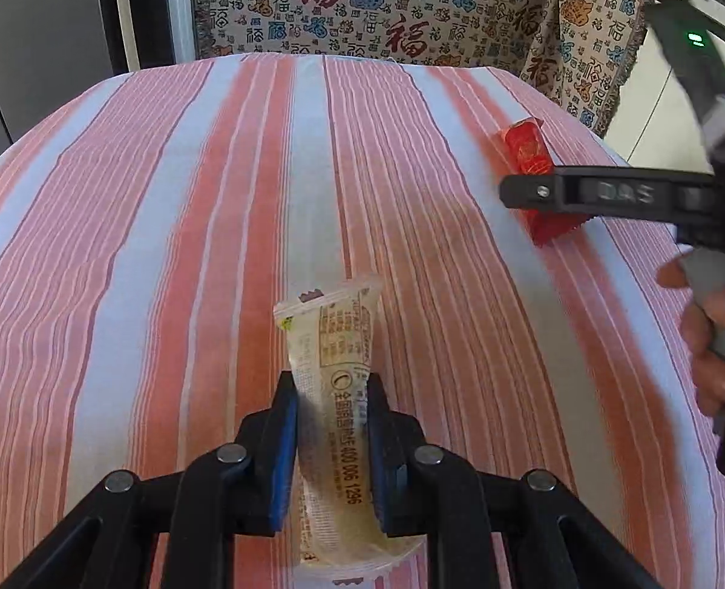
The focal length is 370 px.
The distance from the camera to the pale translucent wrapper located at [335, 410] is 0.108 meters.
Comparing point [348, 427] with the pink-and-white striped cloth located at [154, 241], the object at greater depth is the pink-and-white striped cloth located at [154, 241].
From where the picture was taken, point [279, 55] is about 0.291 meters away.
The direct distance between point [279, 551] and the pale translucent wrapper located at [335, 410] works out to 0.049 meters.
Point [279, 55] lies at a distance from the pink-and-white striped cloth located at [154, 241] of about 0.253 meters.
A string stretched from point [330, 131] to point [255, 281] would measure 0.123 meters.
